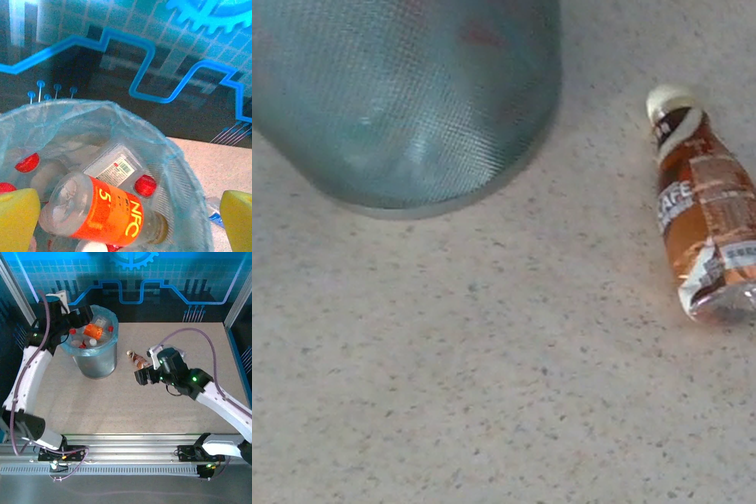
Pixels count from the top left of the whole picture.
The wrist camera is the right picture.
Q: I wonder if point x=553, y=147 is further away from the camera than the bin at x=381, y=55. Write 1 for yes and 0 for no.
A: 1
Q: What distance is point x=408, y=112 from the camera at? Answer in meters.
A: 0.315
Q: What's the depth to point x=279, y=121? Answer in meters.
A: 0.325
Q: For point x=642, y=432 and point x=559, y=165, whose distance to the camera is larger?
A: point x=559, y=165
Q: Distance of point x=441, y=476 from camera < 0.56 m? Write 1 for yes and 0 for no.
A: 1
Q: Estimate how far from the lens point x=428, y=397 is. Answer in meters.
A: 0.360
